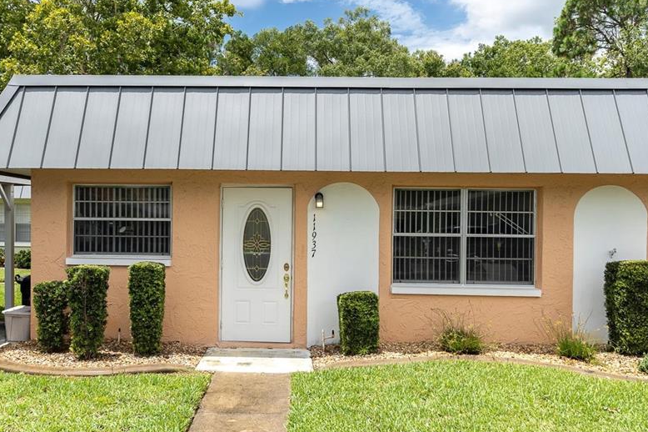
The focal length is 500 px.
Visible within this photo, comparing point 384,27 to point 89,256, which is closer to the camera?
point 89,256

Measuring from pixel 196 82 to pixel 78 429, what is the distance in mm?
5050

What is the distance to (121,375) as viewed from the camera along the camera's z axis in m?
5.92

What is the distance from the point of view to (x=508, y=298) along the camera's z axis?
774cm

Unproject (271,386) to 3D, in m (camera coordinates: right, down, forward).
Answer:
(-0.64, 2.04, 5.91)

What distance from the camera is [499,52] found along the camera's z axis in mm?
28803

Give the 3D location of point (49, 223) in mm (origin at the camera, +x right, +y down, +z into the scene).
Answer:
(-4180, 118, 7342)

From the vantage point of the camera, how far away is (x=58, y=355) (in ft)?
21.9

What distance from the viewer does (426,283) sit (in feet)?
25.6

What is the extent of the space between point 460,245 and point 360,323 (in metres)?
2.07

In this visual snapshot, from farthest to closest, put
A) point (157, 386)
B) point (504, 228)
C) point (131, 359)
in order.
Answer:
point (504, 228) → point (131, 359) → point (157, 386)

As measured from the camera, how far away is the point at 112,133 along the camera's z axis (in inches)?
275

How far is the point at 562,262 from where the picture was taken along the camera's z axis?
7.79m

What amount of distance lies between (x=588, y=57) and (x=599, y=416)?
28.9m

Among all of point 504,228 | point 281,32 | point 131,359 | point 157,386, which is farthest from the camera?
point 281,32

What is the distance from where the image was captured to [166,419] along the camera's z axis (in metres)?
4.68

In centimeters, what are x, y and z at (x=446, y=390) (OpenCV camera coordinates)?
(135, 195, 564)

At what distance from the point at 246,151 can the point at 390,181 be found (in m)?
2.22

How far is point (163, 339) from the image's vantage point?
7341mm

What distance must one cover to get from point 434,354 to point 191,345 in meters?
3.57

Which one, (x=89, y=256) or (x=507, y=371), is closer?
(x=507, y=371)

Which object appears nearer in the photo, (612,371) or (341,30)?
(612,371)

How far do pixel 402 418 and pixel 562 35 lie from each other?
101 feet
